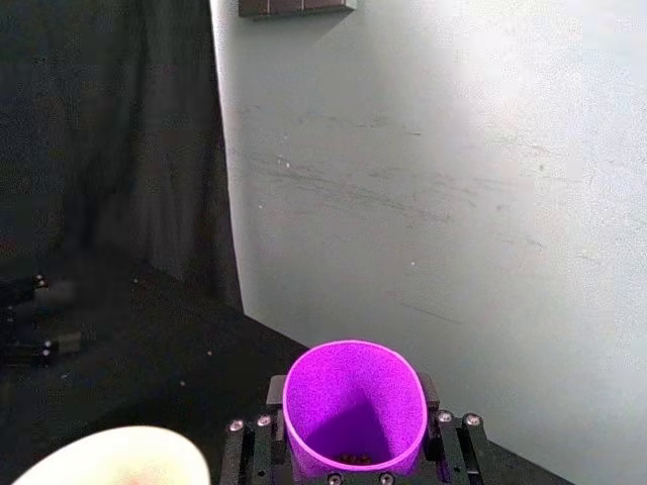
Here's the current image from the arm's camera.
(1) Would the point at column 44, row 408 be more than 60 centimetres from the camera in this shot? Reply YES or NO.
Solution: NO.
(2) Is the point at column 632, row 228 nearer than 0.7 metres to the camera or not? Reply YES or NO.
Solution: YES.
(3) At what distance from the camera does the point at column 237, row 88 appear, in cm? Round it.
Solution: 91 centimetres.
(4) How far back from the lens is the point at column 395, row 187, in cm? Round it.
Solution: 73 centimetres.
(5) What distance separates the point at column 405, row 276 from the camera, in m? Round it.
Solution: 0.76 metres.
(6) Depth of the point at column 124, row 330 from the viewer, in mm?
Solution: 561 millimetres.
